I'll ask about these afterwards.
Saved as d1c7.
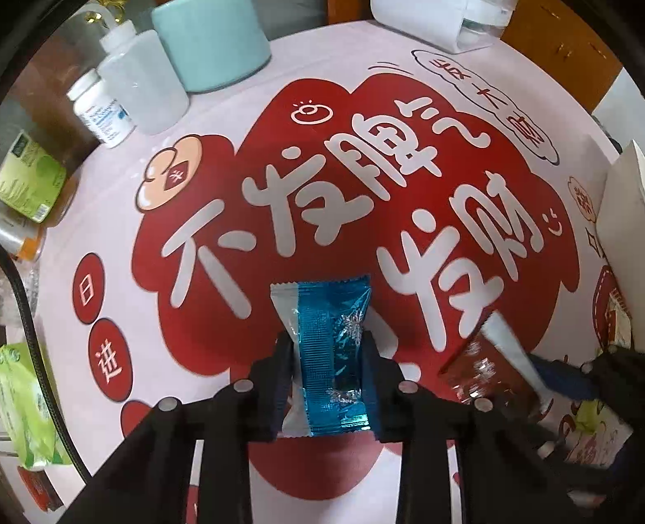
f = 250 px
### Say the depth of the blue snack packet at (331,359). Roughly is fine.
107 mm

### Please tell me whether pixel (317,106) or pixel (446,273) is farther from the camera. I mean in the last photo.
pixel (317,106)

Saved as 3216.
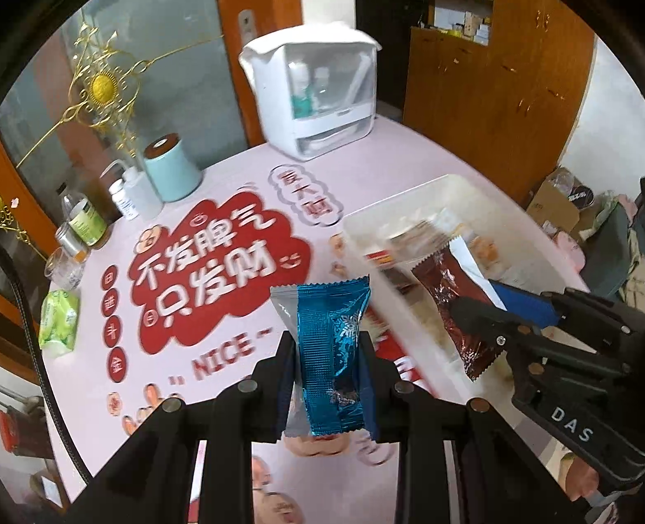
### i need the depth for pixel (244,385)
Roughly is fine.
77 mm

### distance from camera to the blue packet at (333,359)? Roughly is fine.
109 mm

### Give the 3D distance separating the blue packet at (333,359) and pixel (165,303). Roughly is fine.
357 mm

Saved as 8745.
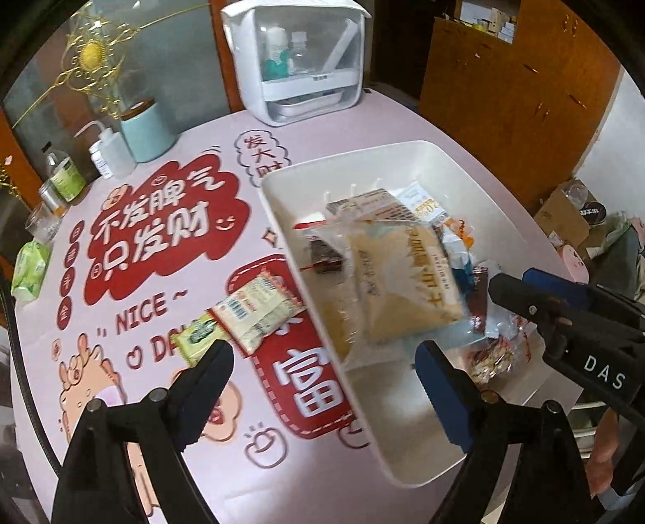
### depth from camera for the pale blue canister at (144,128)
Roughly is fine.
384 mm

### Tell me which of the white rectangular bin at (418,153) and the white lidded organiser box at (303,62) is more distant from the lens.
the white lidded organiser box

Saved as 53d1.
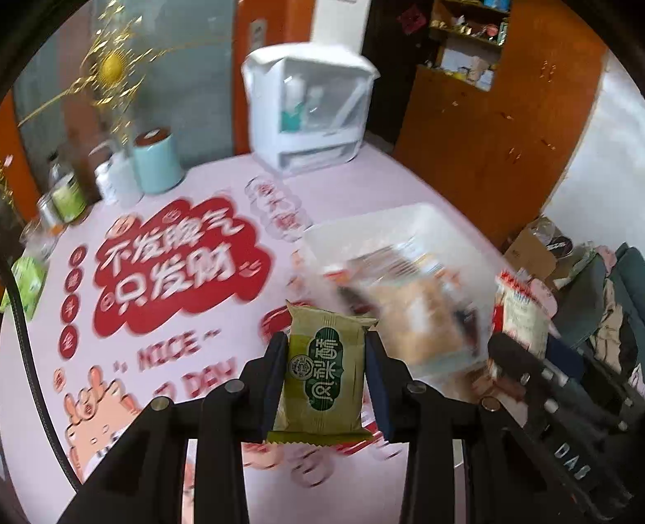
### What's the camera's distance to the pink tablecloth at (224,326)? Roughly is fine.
308 mm

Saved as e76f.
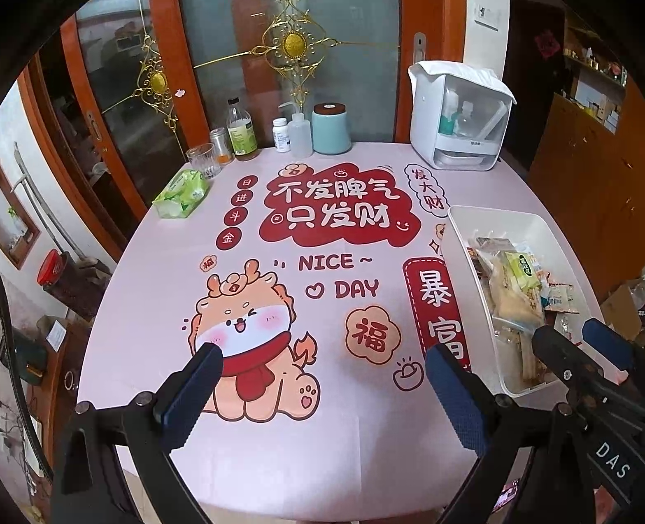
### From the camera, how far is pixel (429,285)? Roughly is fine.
391 mm

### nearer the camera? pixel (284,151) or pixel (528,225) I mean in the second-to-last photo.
pixel (284,151)

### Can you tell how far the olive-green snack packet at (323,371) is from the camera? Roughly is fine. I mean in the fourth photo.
102 mm

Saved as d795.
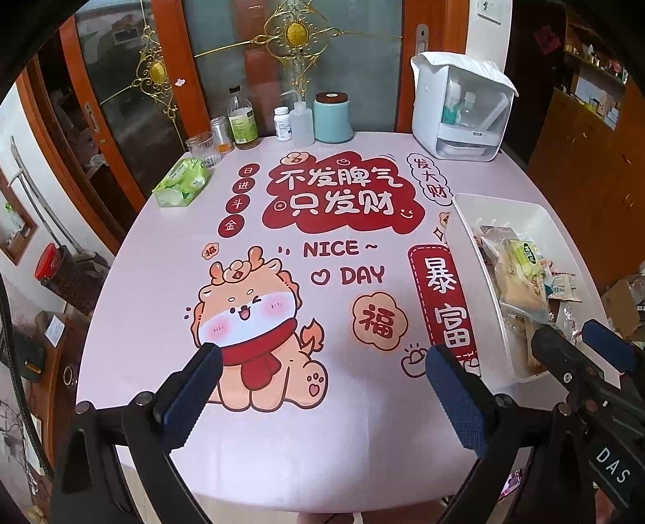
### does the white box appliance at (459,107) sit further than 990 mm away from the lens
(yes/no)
no

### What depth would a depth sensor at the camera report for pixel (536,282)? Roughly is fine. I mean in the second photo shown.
287 mm

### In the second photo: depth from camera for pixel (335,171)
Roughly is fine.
518 mm

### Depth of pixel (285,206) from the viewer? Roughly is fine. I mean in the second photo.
458 mm

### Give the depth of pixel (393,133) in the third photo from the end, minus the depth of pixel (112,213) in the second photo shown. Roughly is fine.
2124 mm

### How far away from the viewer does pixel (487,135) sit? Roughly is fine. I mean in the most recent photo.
518 mm

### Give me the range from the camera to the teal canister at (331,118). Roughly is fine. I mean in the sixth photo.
595 mm

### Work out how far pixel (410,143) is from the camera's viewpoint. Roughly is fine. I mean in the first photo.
169 mm

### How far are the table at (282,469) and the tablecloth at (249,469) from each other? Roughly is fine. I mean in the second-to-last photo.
44 mm

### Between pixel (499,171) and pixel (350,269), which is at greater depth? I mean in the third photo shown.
pixel (499,171)

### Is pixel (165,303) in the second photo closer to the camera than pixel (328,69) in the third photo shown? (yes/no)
yes

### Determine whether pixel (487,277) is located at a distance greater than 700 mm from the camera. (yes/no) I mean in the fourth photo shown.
no

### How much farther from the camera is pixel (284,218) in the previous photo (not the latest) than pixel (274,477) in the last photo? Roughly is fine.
289 mm

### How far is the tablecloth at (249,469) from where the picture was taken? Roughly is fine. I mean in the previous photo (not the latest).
231 mm

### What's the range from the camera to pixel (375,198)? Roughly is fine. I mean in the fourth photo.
543 mm

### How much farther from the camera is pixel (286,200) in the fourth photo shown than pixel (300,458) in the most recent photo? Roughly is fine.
260 mm

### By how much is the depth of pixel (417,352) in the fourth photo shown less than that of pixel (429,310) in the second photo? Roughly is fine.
76 mm

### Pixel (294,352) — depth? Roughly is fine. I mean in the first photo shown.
109 mm

